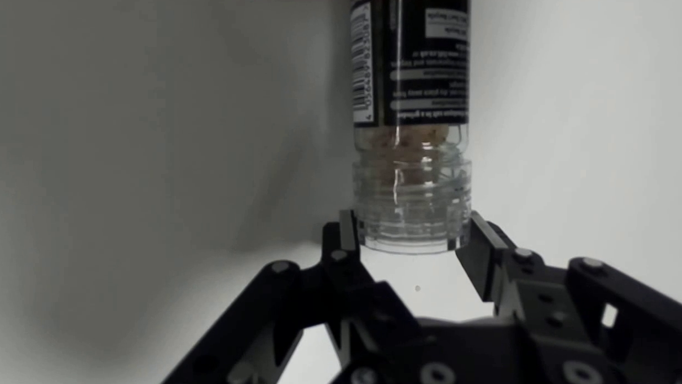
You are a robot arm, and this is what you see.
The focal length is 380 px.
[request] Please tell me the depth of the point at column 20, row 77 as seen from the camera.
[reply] 11.3 centimeters
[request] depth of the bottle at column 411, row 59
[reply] 11.9 centimeters
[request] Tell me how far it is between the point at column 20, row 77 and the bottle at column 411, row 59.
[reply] 11.9 centimeters
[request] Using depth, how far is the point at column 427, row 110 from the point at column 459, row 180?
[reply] 2.9 centimeters
